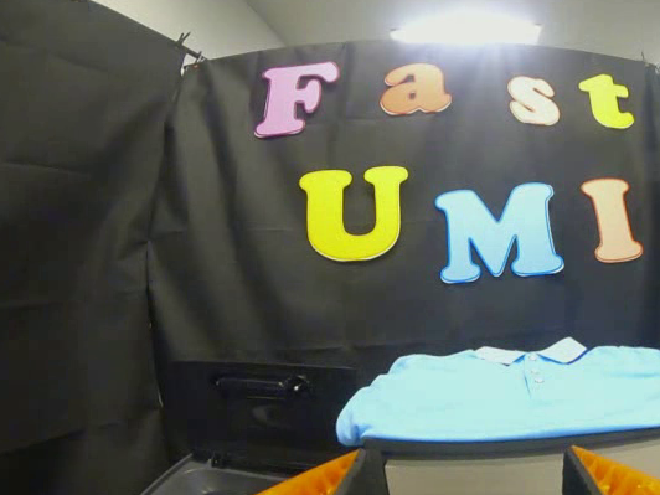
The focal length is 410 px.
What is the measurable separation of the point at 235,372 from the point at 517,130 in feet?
3.667

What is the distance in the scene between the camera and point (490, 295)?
1.071 metres

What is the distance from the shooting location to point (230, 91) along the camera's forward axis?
136.8 centimetres

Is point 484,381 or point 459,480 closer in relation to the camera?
point 459,480

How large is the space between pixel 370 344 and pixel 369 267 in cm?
25.7

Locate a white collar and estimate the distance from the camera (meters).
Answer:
[565, 352], 0.470 meters

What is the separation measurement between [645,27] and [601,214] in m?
2.689

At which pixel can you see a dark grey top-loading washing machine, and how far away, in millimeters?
(199, 488), 612 millimeters

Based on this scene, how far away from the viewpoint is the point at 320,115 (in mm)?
1320

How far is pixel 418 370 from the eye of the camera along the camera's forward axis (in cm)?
49.0

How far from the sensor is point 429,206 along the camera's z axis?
3.894 feet

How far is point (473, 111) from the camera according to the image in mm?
1204

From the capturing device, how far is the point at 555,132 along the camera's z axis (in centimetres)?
111.8

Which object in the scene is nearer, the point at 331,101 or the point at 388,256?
the point at 388,256

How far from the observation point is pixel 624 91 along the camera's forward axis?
3.577 feet

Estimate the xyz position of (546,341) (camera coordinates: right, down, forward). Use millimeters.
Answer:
(595, 304, 989)

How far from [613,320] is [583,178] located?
20.39 inches

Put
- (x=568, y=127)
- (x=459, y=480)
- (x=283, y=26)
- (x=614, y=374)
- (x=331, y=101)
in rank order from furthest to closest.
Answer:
(x=283, y=26)
(x=331, y=101)
(x=568, y=127)
(x=614, y=374)
(x=459, y=480)

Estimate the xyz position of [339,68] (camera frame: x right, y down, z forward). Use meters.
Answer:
(-0.021, -0.732, 1.349)
